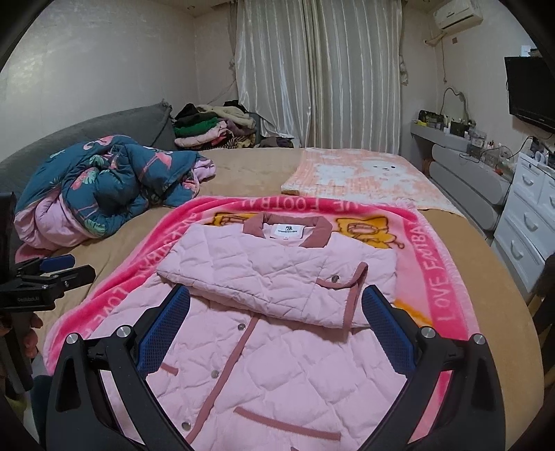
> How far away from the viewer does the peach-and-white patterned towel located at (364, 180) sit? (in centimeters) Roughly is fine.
That's 94 cm.
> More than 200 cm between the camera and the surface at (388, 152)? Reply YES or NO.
YES.
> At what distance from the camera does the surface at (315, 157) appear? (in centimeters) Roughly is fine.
137 cm, roughly.
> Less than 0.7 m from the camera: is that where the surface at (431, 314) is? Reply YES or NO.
YES.
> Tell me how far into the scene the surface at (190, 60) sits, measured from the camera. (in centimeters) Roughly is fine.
Estimated at 218 cm.
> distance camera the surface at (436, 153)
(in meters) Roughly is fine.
The surface at (436, 153) sits about 1.63 m away.
